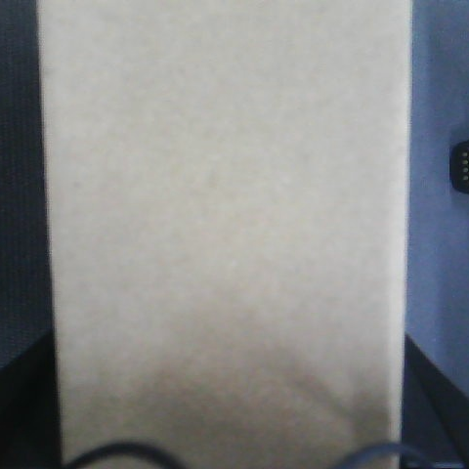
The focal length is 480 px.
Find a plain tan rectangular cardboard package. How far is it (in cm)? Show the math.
Position in the image: (227, 137)
Edge pixels: (51, 234), (405, 234)
Size in pixels = 405 - 51 = 354 px
Physical size ~ 5.4 cm
Depth = focal length * physical size / size in pixels = 480 * 5.4 / 354 = 7.3 cm
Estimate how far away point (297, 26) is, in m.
0.072
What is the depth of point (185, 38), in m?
0.073
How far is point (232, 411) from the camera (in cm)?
7.3
